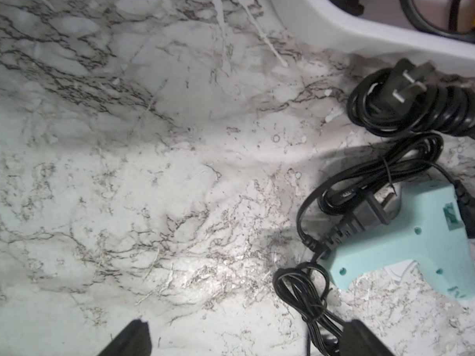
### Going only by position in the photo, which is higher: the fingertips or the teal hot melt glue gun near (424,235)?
In the photo, the teal hot melt glue gun near (424,235) appears higher than the fingertips.

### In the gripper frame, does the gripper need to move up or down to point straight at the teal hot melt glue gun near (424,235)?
Move the gripper down.

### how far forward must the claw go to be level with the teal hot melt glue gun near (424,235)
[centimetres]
Roughly 8.7 centimetres ahead of the tips.

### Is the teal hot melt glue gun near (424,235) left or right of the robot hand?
Right, judging by the image.

